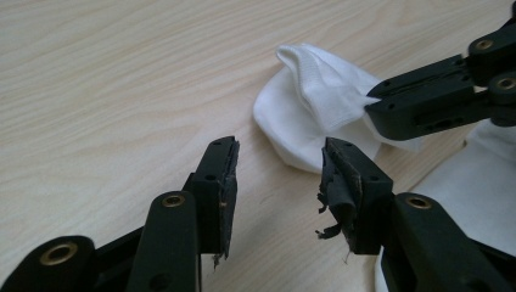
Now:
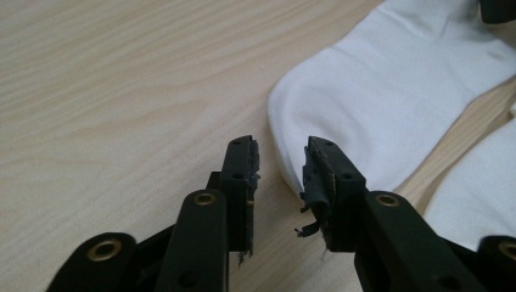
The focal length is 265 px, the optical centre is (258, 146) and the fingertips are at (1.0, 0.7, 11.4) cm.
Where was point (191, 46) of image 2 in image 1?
[187, 76]
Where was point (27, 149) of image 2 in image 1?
[35, 165]
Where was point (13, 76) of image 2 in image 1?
[27, 99]
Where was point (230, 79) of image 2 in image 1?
[221, 106]
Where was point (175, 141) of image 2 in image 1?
[170, 161]
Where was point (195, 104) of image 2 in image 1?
[189, 127]
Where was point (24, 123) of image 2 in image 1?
[34, 142]
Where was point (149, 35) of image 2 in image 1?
[149, 66]
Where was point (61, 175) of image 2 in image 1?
[65, 190]
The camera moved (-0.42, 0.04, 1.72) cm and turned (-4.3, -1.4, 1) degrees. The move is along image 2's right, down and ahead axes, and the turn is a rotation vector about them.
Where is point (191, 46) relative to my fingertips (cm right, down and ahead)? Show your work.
Same point in image 1: (187, 76)
Lens distortion: small
Corrected for the turn = (187, 76) rotated by (4.3, 1.4, -1) degrees = (191, 56)
Shift in y = 56 - 46 = 10 px
Pixels from centre = 56 - 146 = -90 px
Depth = (focal length × move down - pixels from centre × move ahead) / shift = (265 × 0.04 - (-90) × 1.72) / 10 = (10.6 - (-154.8)) / 10 = 165.4 / 10 = 16.5 cm
Right of the camera = (x - centre x) × depth / focal length = (191 - 258) × 16.5 / 265 = -4.2 cm
Down from the camera = (y - centre y) × depth / focal length = (46 - 146) × 16.5 / 265 = -6.2 cm
Offset = (right, down, depth) - fingertips = (-4.2, -6.2, 16.5) - (1.0, 0.7, 11.4) = (-5.2, -6.9, 5.1) cm
Between the fingers? no
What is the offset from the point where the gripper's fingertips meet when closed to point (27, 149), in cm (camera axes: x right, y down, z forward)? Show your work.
Same point in image 1: (35, 165)
Lens distortion: small
Corrected for the turn = (35, 165) rotated by (4.3, 1.4, -1) degrees = (47, 149)
Shift in x = 47 - 27 = 20 px
Pixels from centre = 47 - 258 = -211 px
Depth = (focal length × move right - pixels from centre × move ahead) / shift = (265 × (-0.42) - (-211) × 1.72) / 20 = (-111.3 - (-362.92)) / 20 = 251.62 / 20 = 12.6 cm
Right of the camera = (x - centre x) × depth / focal length = (27 - 258) × 12.6 / 265 = -11.0 cm
Down from the camera = (y - centre y) × depth / focal length = (149 - 146) × 12.6 / 265 = 0.1 cm
Offset = (right, down, depth) - fingertips = (-11.0, 0.1, 12.6) - (1.0, 0.7, 11.4) = (-12.0, -0.6, 1.2) cm
Between the fingers? no
